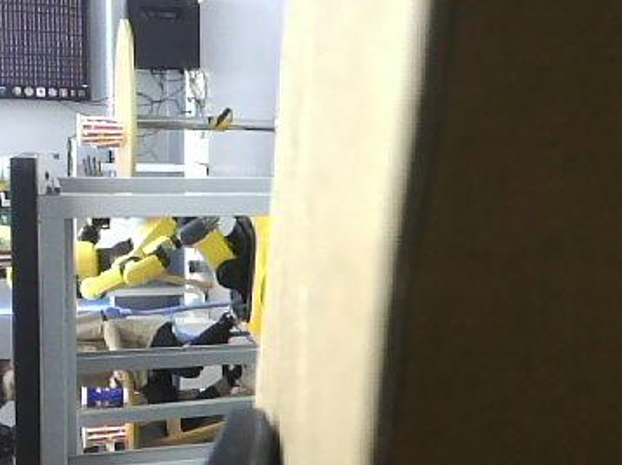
The point at 7,136 — depth? Roughly is fine.
16 ft
The point at 162,61 — depth? Roughly is fine.
16 ft
The point at 33,18 — depth? Roughly is fine.
16 ft
